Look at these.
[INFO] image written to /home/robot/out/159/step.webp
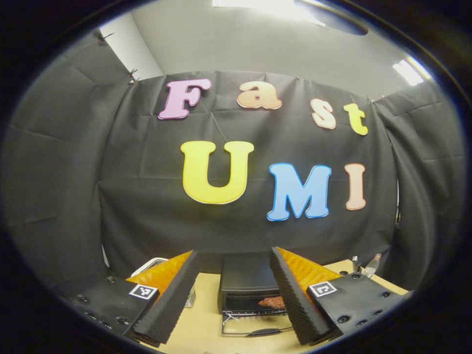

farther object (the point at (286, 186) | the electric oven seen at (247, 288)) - The point at (286, 186).
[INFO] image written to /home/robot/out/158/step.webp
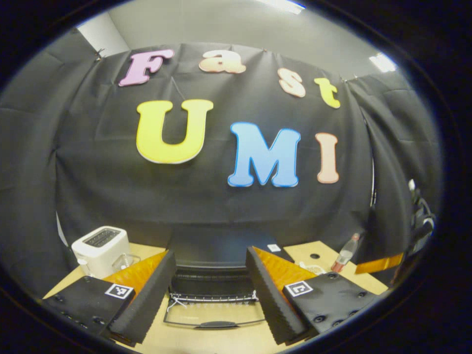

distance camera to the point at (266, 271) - 9.5 centimeters.
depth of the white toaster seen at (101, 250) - 26.5 centimeters.
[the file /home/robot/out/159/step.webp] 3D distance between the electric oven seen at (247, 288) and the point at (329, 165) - 76.0 centimeters.
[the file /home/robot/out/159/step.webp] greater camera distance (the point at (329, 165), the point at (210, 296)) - The point at (329, 165).
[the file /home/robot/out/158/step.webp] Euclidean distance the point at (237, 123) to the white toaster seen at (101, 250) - 72.3 centimeters.
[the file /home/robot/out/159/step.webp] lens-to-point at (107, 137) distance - 66.2 centimeters.
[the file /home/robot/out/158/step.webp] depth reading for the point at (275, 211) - 68.9 centimeters.
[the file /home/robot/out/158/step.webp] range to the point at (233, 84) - 64.2 centimeters.
